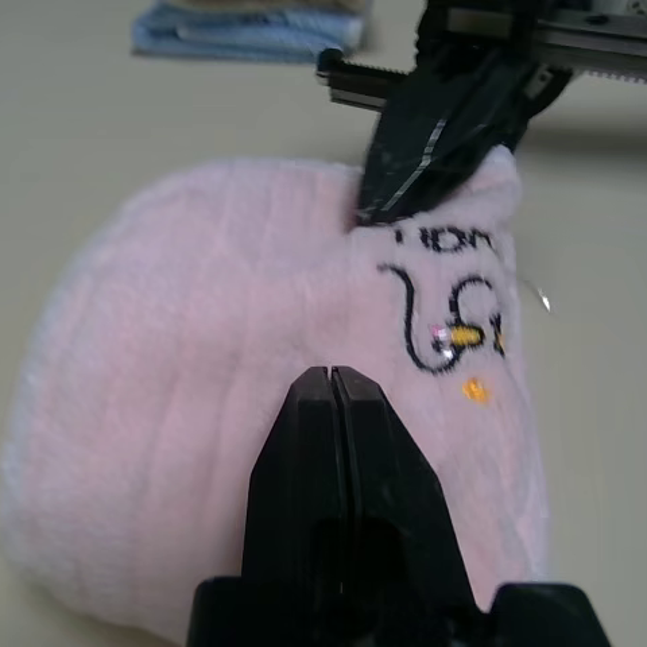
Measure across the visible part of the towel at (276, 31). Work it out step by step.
True size ≈ 17.8 cm
Opposite edges: (132, 31), (361, 31)
Size in the image = 361 - 132 = 229 px
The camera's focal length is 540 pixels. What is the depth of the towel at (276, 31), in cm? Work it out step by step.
Distance = focal length · true size / size in the image = 540 · 17.8 / 229 = 42.0 cm
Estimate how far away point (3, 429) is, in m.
0.186
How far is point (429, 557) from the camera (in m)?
0.070
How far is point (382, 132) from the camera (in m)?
0.167
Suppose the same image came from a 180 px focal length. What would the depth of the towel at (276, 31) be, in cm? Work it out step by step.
Distance = focal length · true size / size in the image = 180 · 17.8 / 229 = 14.0 cm
